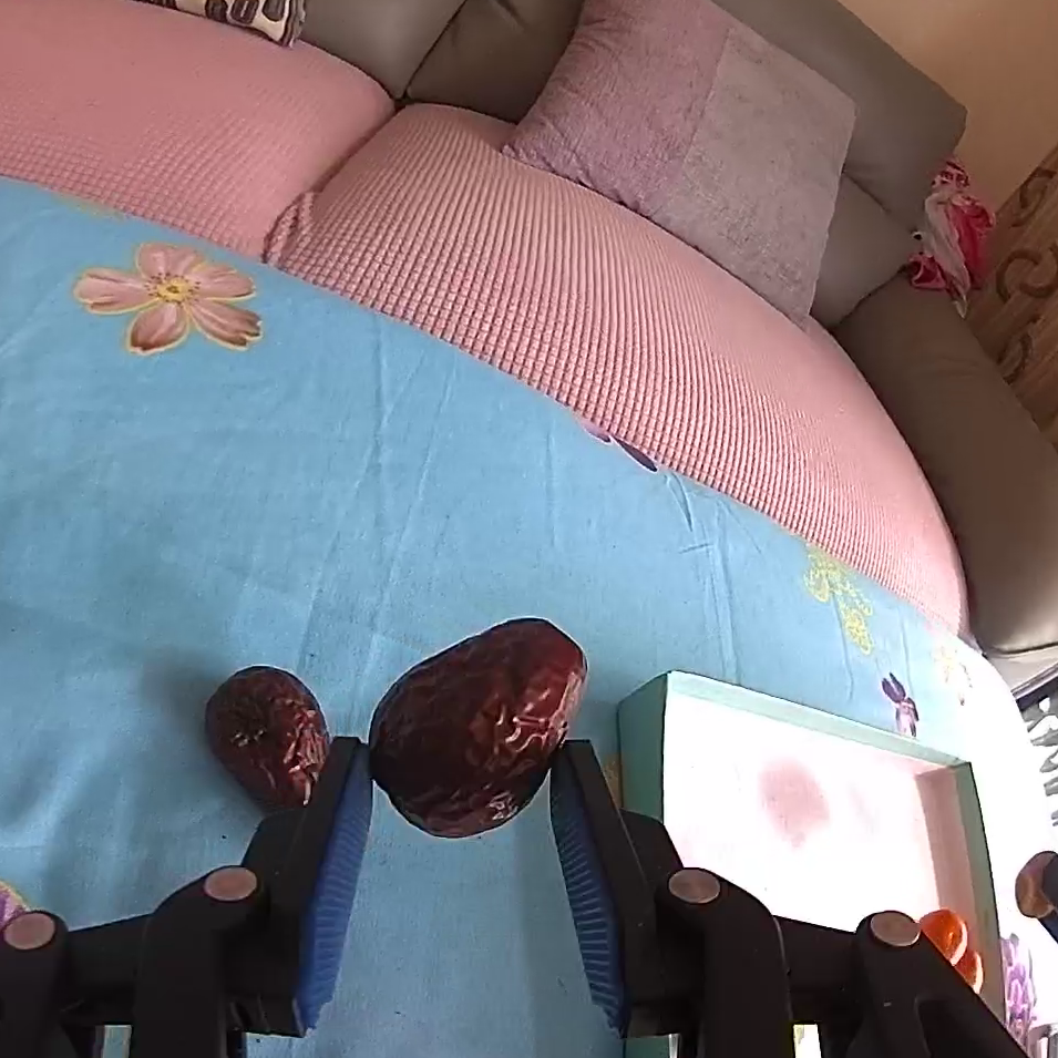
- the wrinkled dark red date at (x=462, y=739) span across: 3.1 centimetres
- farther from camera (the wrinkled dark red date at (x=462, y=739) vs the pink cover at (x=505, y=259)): the pink cover
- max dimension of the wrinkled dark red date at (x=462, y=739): 4.5 centimetres
